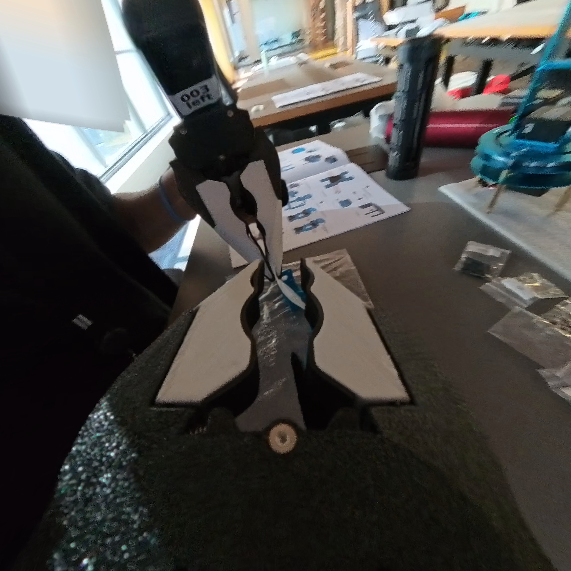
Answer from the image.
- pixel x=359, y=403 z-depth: 62 millimeters
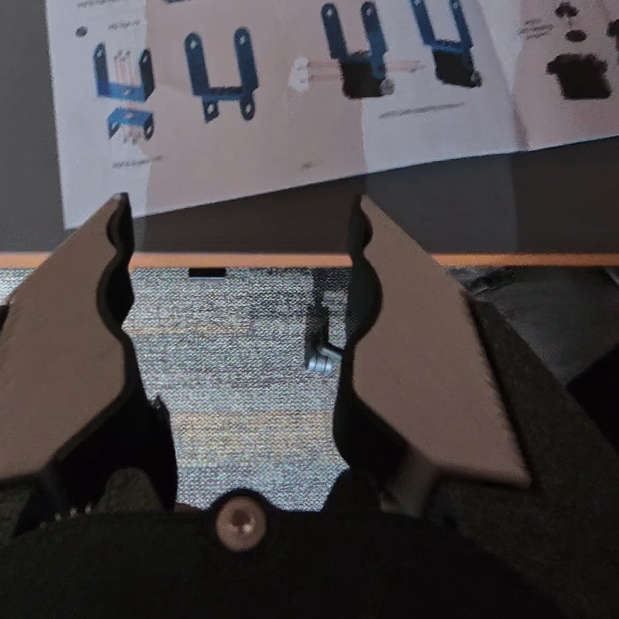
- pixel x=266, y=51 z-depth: 186 millimeters
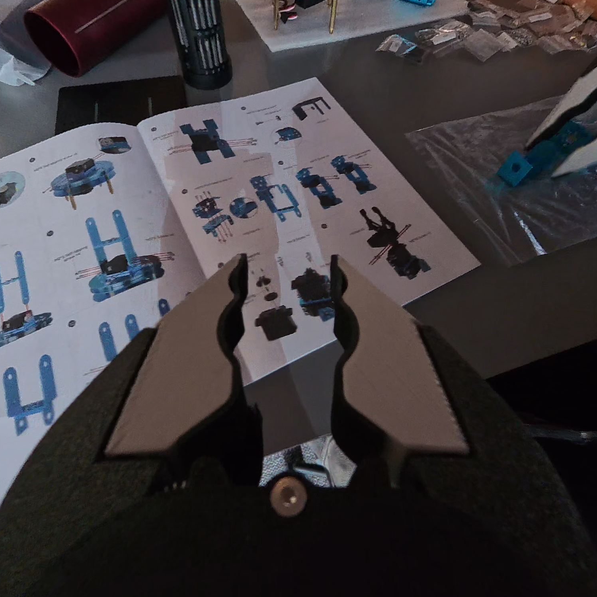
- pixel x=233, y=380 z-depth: 77 millimeters
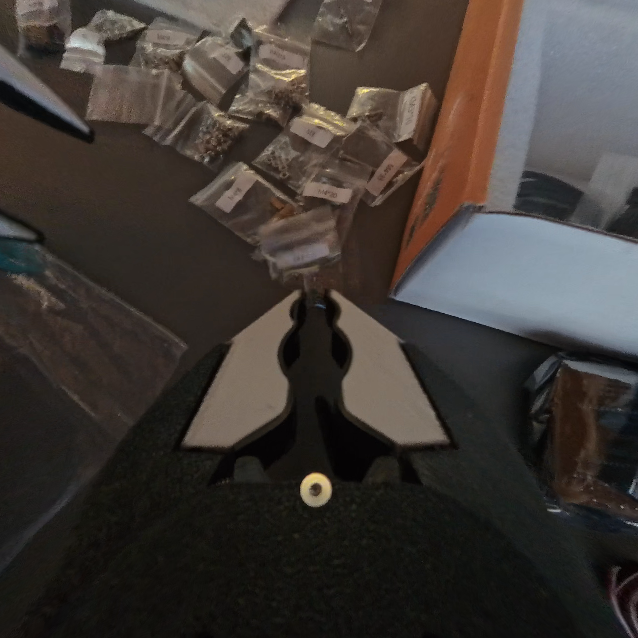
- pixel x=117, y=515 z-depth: 51 millimeters
